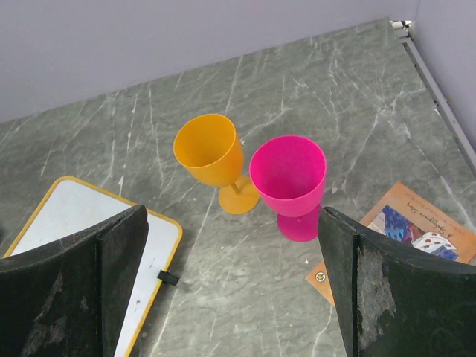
Would lifting the colourful printed booklet straight up in the picture leave it on the right side of the image?
Yes

To grab the orange plastic goblet near (207, 145) from the side while staying clear of the colourful printed booklet, approach from its left or right side, camera's view?
Left

Drawing a vertical divider line midway between the orange plastic goblet near (207, 145) and the pink plastic goblet near (288, 166), which side of it is the pink plastic goblet near (288, 166) on, right or left?
Right

